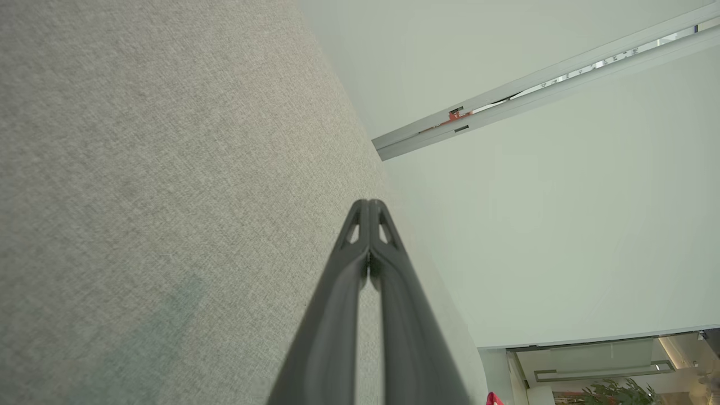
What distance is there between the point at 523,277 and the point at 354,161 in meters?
0.847

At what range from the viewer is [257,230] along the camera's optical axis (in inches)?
7.16

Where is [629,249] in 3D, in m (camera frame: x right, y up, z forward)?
(0.768, -0.170, 0.750)

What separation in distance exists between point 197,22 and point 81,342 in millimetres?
201

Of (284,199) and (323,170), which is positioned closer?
(284,199)

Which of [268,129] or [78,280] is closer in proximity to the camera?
[78,280]

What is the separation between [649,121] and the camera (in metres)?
0.578

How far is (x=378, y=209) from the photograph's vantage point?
0.308 ft

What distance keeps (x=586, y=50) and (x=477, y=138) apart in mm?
275

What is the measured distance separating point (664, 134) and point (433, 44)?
0.550 metres

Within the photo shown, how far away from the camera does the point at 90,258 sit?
10.7 centimetres

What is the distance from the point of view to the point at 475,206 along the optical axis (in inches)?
31.50

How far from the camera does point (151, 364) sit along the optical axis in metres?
0.116

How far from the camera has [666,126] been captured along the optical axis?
1.863 feet

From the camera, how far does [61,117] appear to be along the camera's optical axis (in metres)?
0.109

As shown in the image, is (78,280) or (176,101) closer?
(78,280)

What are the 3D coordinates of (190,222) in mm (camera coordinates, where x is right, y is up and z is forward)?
(-93, -17, 146)

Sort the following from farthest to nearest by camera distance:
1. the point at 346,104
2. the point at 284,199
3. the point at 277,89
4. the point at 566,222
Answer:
1. the point at 566,222
2. the point at 346,104
3. the point at 277,89
4. the point at 284,199

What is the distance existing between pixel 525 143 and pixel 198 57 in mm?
715

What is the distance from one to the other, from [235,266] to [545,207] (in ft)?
2.726

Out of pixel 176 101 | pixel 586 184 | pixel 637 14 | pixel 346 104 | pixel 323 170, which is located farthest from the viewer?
pixel 586 184

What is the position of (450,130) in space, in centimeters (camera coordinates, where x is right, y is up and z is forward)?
(23.0, 15.5, 70.5)

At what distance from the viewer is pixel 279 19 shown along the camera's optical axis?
11.67 inches
